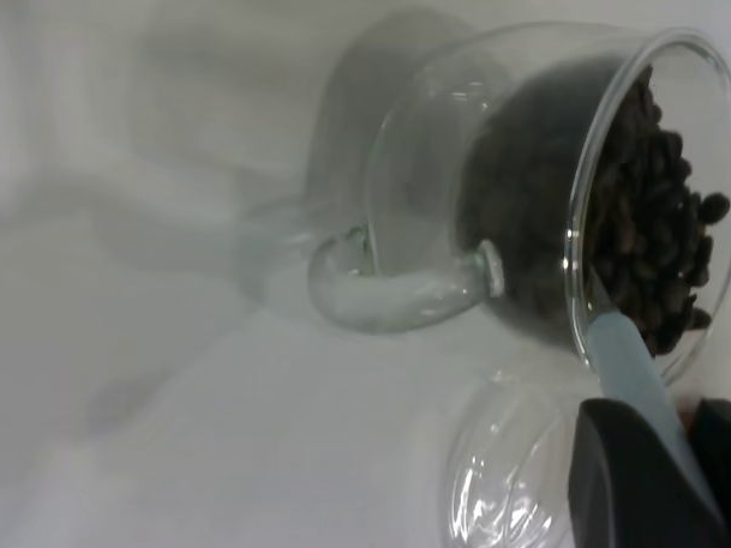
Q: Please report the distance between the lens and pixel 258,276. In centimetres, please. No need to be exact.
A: 20 cm.
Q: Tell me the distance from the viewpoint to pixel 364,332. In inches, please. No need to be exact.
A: 9 in.
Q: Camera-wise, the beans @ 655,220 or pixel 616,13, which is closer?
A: The beans @ 655,220.
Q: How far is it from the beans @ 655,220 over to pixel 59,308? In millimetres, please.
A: 141 mm.
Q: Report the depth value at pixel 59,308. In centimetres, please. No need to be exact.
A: 16 cm.
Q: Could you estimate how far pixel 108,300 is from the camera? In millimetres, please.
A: 170 mm.
